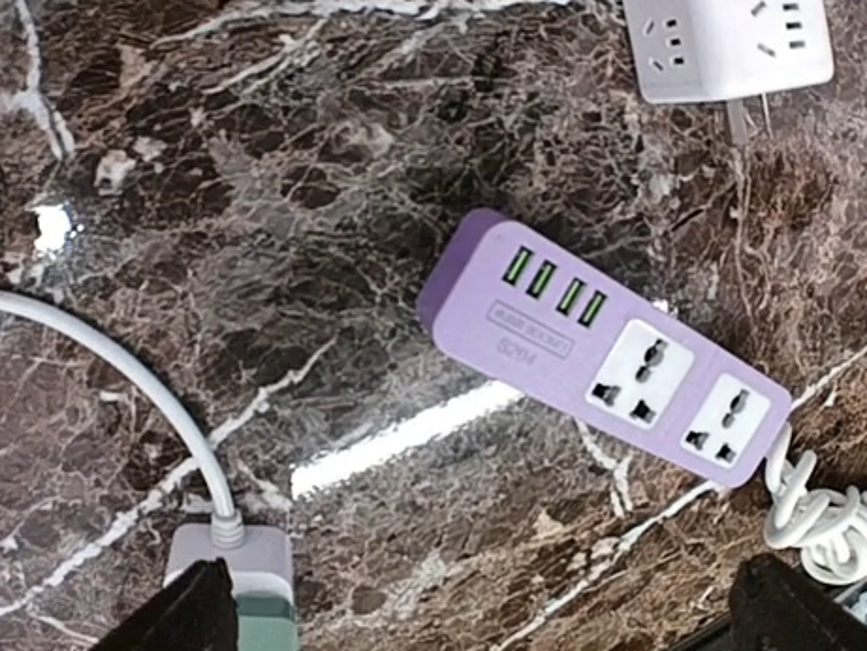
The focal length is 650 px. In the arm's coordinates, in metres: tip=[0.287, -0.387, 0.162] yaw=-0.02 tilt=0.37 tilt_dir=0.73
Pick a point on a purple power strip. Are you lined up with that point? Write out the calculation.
Purple power strip: pixel (512, 305)
Where the gripper would land: (380, 345)
Gap right in the picture ≈ 0.040 m
Gap up in the picture ≈ 0.020 m
Picture right, in the arm's axes = (cos(yaw), sin(yaw)) = (cos(-0.02), sin(-0.02)) = (1.000, -0.020)
Picture up, in the arm's axes = (-sin(yaw), cos(yaw)) = (0.020, 1.000)
Move = gap right · picture right + gap up · picture up = 0.040 · (1.000, -0.020) + 0.020 · (0.020, 1.000) = (0.040, 0.019) m
Goal = tip + move = (0.287, -0.387) + (0.040, 0.019) = (0.327, -0.368) m
Distance to move = √(0.040² + 0.019²) = 0.044 m
Lined up (within 0.02 m)? 0.044 ≥ 0.02, so no
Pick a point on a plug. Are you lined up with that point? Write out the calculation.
Plug: pixel (725, 8)
Where the gripper would land: (380, 345)
Gap right in the picture ≈ 0.101 m
Gap up in the picture ≈ 0.114 m
Picture right, in the arm's axes = (cos(yaw), sin(yaw)) = (cos(-0.02), sin(-0.02)) = (1.000, -0.020)
Picture up, in the arm's axes = (-sin(yaw), cos(yaw)) = (0.020, 1.000)
Move = gap right · picture right + gap up · picture up = 0.101 · (1.000, -0.020) + 0.114 · (0.020, 1.000) = (0.103, 0.112) m
Goal = tip + move = (0.287, -0.387) + (0.103, 0.112) = (0.390, -0.275) m
Distance to move = √(0.103² + 0.112²) = 0.152 m
Lined up (within 0.02 m)? 0.152 ≥ 0.02, so no
